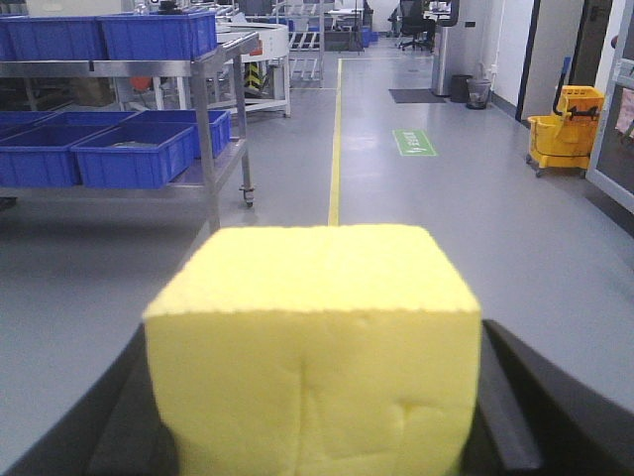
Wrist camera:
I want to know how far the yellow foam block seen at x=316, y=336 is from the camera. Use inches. 3.0 in
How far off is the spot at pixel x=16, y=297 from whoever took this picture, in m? 1.940 m
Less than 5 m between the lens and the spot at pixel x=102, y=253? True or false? true
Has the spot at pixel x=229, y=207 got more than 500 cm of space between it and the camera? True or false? false
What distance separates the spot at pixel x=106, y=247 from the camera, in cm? 229.9 cm
